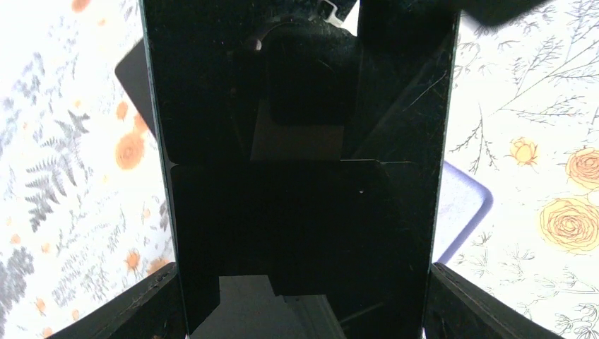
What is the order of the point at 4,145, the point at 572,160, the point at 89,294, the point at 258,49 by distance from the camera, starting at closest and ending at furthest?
1. the point at 258,49
2. the point at 572,160
3. the point at 89,294
4. the point at 4,145

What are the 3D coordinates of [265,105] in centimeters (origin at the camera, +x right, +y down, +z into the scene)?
(-0.8, -1.5, 7.3)

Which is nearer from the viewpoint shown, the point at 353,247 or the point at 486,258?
the point at 353,247

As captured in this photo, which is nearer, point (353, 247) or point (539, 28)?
point (353, 247)

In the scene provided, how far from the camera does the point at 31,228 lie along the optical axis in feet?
1.206

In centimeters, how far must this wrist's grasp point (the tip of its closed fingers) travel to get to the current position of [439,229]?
16.5

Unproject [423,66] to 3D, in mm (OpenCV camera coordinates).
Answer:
(29, -24, 71)

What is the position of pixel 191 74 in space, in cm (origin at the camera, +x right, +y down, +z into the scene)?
(-2.5, -2.2, 7.1)

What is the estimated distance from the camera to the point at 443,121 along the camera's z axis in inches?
2.95

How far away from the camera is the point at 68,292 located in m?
0.328

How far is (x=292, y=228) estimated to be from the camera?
0.265ft

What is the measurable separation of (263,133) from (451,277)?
6.2 centimetres

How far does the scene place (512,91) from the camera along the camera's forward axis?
22.8 cm

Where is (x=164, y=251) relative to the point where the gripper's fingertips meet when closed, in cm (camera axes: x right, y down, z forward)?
(-13.5, 4.7, 20.4)

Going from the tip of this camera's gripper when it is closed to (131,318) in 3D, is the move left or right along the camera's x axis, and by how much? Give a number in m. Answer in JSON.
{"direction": "left", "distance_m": 0.038}

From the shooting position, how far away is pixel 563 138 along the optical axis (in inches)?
8.33

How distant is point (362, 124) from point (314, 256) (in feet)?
0.122

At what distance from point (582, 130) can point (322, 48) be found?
23.5cm

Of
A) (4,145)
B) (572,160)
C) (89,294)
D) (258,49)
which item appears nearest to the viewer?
(258,49)

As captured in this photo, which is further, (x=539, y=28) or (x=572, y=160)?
(x=539, y=28)

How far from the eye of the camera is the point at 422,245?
0.083 m

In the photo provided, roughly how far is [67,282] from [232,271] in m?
0.356

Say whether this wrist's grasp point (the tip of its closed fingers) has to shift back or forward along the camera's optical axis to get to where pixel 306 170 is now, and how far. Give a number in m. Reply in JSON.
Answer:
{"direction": "back", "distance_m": 0.018}

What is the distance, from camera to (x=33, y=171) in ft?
1.273

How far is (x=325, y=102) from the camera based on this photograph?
0.073 meters

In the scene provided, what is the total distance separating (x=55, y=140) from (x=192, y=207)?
1.383ft

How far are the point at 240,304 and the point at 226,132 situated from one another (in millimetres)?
49
